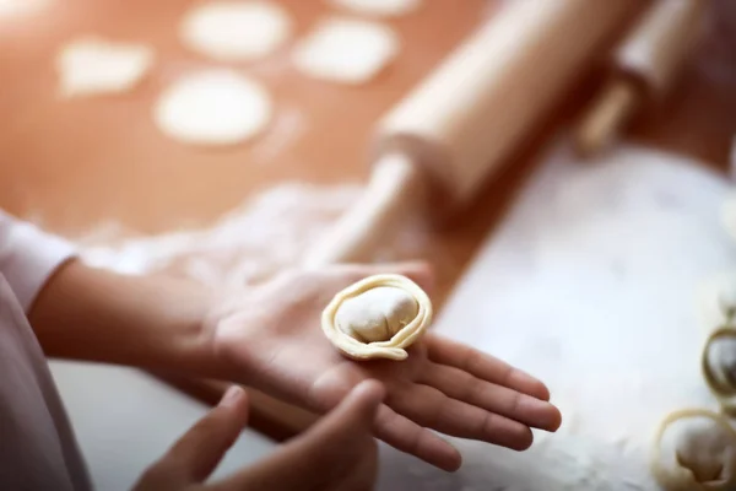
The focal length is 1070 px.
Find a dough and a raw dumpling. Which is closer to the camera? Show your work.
Dough: pixel (214, 108), depth: about 71.0 cm
Raw dumpling: pixel (377, 317), depth: about 46.3 cm
Compare the depths: 46.3 < 71.0
Closer: raw dumpling
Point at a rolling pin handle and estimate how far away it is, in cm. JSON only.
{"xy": [373, 212], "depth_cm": 59.4}
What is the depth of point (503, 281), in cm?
58.7
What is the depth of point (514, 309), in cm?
56.4
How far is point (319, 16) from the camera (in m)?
0.791
